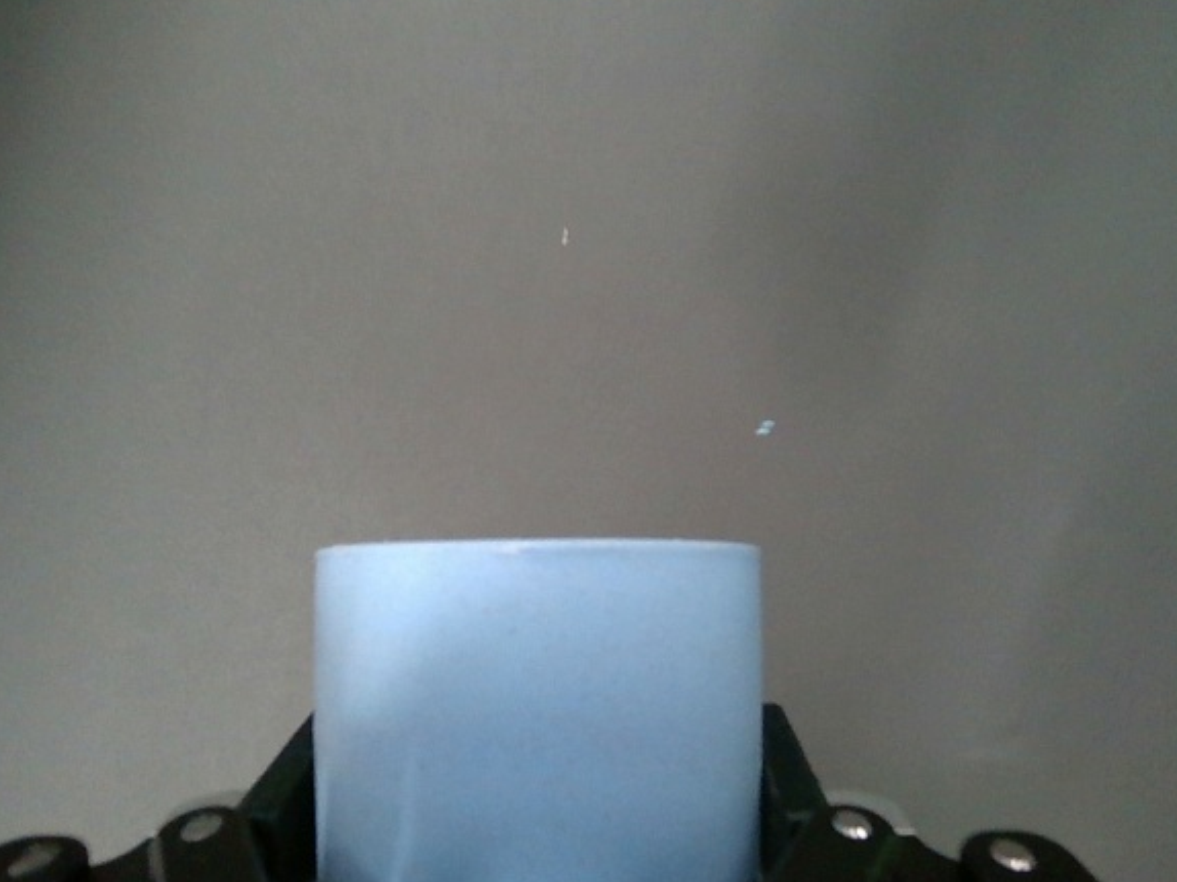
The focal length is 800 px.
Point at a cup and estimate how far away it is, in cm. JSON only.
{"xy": [542, 706], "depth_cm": 9.8}
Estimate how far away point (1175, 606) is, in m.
0.502
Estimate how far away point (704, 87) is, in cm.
43.3
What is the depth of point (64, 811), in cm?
48.8
